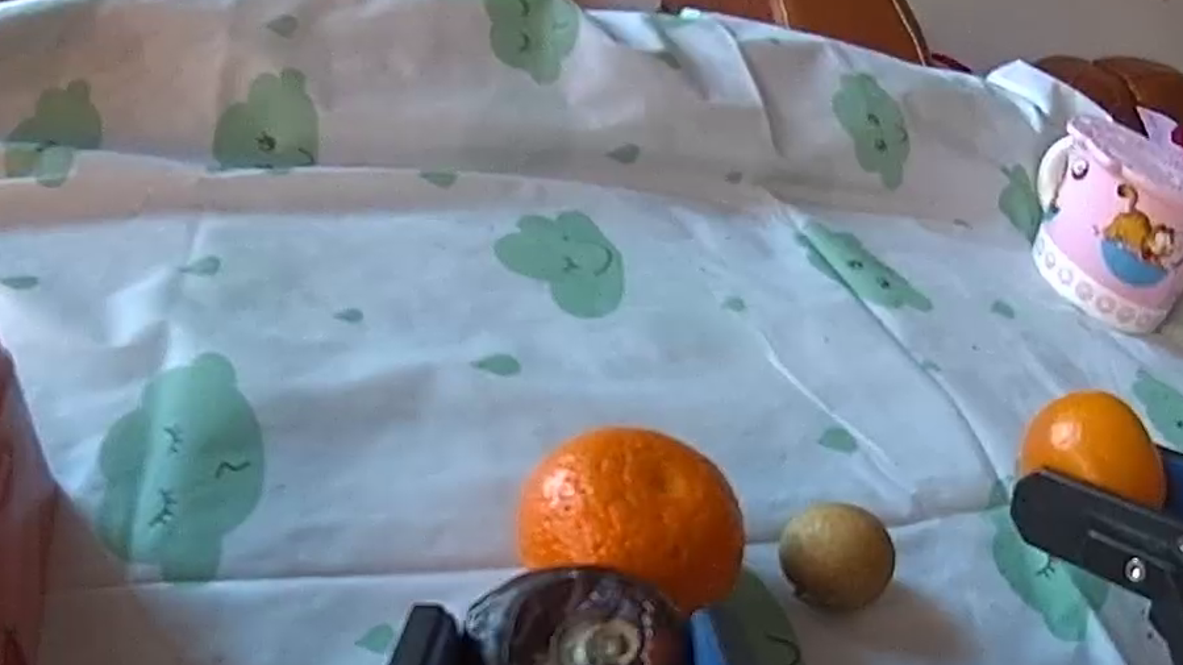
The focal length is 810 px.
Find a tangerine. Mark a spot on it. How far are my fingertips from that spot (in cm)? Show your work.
Where the fingertips would meet: at (570, 636), depth: about 13.1 cm
Tangerine: at (634, 502), depth: about 15.1 cm
Ahead = object depth - fingertip depth = 15.1 - 13.1 = 2.0 cm
Right of the fingertips: about 1.2 cm
Down from the fingertips: about -2.0 cm
Distance = sqrt(ahead^2 + right^2 + down^2) = sqrt(2.0^2 + 1.2^2 + (-2.0)^2) = 3.1 cm
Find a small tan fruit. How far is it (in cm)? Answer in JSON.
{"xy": [832, 549], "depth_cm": 17.2}
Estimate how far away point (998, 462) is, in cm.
23.2
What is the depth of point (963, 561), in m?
0.20
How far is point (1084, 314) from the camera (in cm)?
34.6
